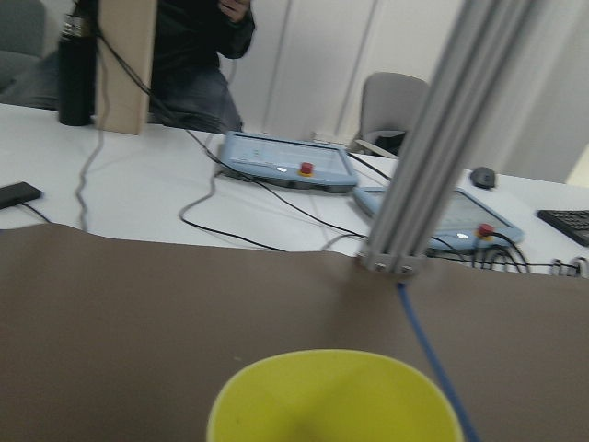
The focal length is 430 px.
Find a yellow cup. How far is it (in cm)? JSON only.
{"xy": [314, 395], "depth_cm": 16.7}
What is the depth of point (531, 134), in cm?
223.0
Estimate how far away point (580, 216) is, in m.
1.033
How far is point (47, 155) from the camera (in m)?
0.792
